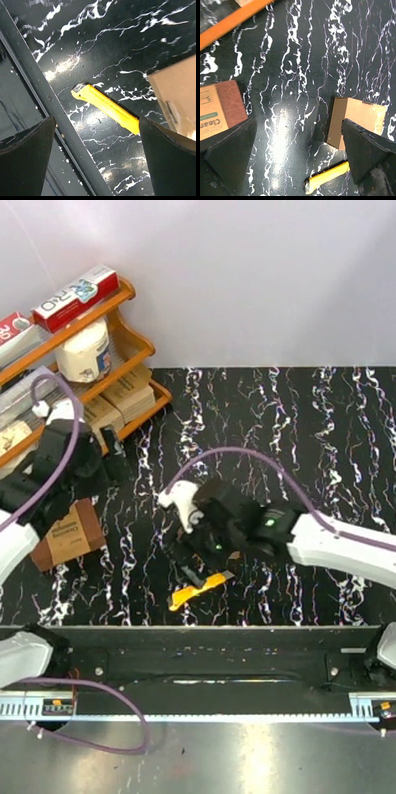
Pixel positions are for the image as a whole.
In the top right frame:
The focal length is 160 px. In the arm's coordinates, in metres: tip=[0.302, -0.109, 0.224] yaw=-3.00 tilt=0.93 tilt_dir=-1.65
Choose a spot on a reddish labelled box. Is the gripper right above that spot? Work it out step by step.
Reddish labelled box: at (201, 113)
Where the gripper would land: (270, 112)
Error right in the picture ~ -0.120 m
Error up in the picture ~ -0.001 m
Picture right, in the arm's axes = (cos(yaw), sin(yaw)) = (cos(-3.00), sin(-3.00)) = (-0.990, -0.141)
Picture up, in the arm's axes = (-sin(yaw), cos(yaw)) = (0.141, -0.990)
Move = error right * picture right + error up * picture up = -0.120 * (-0.990, -0.141) + (-0.001) * (0.141, -0.990) = (0.119, 0.018) m
Goal = tip + move = (0.302, -0.109) + (0.119, 0.018) = (0.421, -0.091) m
Distance to move = sqrt(0.119**2 + 0.018**2) = 0.120 m
Lined up (within 0.02 m)? 0.120 >= 0.02, so no
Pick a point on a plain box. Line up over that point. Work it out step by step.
Plain box: at (359, 113)
Where the gripper would land: (270, 112)
Error right in the picture ~ 0.183 m
Error up in the picture ~ 0.000 m
Picture right, in the arm's axes = (cos(yaw), sin(yaw)) = (cos(-3.00), sin(-3.00)) = (-0.990, -0.141)
Picture up, in the arm's axes = (-sin(yaw), cos(yaw)) = (0.141, -0.990)
Move = error right * picture right + error up * picture up = 0.183 * (-0.990, -0.141) + 0.000 * (0.141, -0.990) = (-0.181, -0.026) m
Goal = tip + move = (0.302, -0.109) + (-0.181, -0.026) = (0.121, -0.135) m
Distance to move = sqrt((-0.181)**2 + (-0.026)**2) = 0.183 m
Lined up before moving (within 0.02 m)? 0.183 >= 0.02, so no
